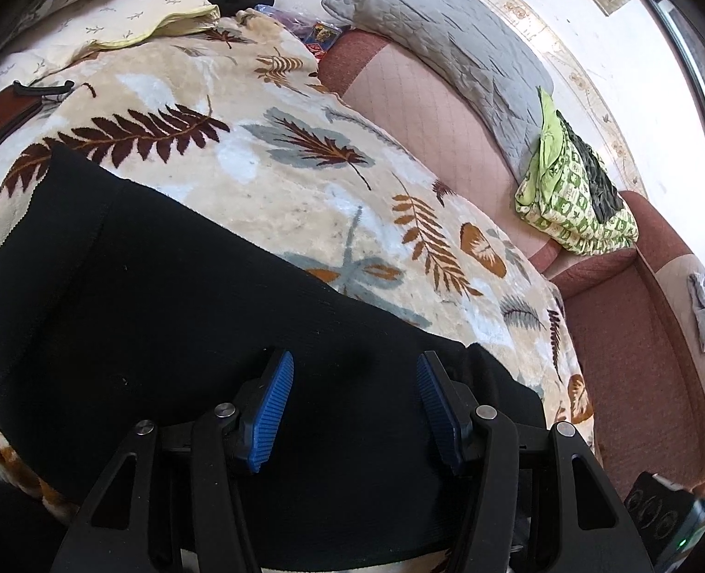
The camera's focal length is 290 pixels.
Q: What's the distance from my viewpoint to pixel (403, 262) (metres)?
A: 0.260 m
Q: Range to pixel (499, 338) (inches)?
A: 11.7 in
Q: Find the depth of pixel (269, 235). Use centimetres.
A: 17.7 cm
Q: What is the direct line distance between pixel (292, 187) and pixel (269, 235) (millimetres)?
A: 58 mm
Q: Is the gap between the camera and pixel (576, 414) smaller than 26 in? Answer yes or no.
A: yes
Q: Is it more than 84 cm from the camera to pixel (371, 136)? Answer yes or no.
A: no
